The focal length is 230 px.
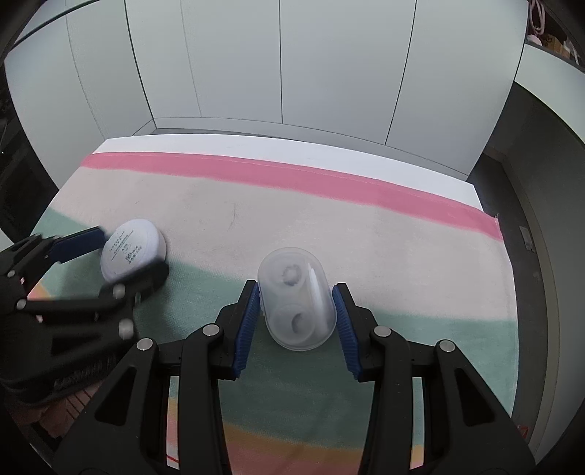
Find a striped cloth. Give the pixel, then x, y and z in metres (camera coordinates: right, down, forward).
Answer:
[329, 227], at (0.025, -0.003, 0.157)

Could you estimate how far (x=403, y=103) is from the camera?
0.69 m

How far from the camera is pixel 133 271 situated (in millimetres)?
117

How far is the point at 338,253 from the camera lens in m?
0.15

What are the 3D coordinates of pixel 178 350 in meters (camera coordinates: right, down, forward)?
(-0.044, 0.046, 0.069)

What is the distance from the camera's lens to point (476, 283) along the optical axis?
128 mm

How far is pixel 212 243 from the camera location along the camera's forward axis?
14.9 centimetres

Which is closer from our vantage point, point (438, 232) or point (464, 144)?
point (438, 232)

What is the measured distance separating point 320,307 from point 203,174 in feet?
0.50

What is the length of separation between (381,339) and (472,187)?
0.23 metres

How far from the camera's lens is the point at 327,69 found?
2.258 feet

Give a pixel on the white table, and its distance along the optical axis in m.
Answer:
(293, 150), 0.209 m

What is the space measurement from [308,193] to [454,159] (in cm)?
96.6

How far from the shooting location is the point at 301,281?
12.6 cm

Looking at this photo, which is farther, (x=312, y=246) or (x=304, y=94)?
(x=304, y=94)

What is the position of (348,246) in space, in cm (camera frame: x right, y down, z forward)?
(3.7, 1.0, 14.8)

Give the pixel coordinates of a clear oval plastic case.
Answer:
(296, 307)

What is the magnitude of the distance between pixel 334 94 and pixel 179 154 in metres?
0.78

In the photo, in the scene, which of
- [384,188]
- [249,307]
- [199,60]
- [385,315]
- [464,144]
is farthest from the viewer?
[199,60]

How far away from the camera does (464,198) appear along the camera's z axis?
179mm
